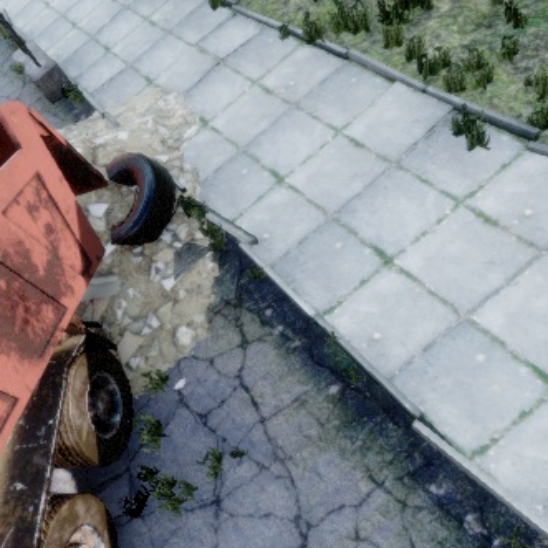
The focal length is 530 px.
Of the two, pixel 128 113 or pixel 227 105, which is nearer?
pixel 227 105

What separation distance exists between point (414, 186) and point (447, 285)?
1.41 metres

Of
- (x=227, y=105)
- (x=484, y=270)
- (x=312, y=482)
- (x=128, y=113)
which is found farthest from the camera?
(x=128, y=113)

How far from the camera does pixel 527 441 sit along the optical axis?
491 cm

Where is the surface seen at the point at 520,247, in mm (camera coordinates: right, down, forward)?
(2401, -242, 5905)

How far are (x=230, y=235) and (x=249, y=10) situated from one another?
4765mm

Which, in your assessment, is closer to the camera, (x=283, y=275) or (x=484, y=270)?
(x=484, y=270)

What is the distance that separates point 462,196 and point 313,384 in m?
2.70

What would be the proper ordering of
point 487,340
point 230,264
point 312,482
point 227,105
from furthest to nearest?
point 227,105, point 230,264, point 487,340, point 312,482

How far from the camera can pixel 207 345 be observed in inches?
249

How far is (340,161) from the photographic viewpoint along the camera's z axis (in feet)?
23.8

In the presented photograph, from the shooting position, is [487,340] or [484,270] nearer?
[487,340]

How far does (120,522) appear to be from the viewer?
5.41 metres

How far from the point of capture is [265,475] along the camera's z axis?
17.4 feet

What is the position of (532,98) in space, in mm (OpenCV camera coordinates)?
(2874, -1992, 6887)

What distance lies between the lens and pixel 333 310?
20.0ft

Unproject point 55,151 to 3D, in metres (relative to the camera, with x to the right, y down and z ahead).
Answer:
(-2.39, -1.34, 5.53)

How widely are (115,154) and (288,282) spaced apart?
3.51 meters

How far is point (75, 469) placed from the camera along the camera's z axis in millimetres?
5856

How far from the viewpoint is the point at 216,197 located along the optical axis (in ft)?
25.0

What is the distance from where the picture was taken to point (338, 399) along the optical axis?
5531 mm

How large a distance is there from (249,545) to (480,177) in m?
4.66

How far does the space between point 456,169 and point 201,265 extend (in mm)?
3200
